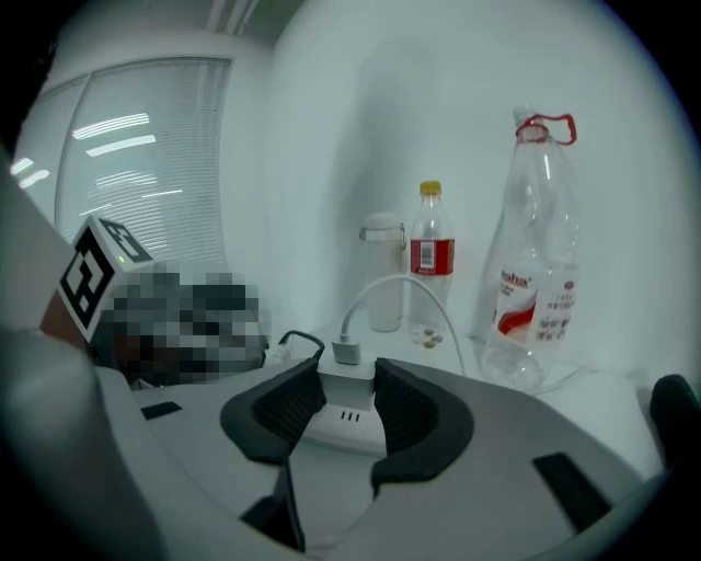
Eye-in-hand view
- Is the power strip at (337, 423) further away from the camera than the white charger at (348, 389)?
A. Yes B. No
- A. Yes
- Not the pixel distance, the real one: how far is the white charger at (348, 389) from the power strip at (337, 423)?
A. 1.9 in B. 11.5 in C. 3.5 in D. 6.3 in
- C. 3.5 in
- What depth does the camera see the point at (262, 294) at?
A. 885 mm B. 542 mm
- A. 885 mm
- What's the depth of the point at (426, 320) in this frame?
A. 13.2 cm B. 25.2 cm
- B. 25.2 cm
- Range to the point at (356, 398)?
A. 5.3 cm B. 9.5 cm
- B. 9.5 cm
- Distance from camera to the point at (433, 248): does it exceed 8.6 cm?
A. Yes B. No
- A. Yes
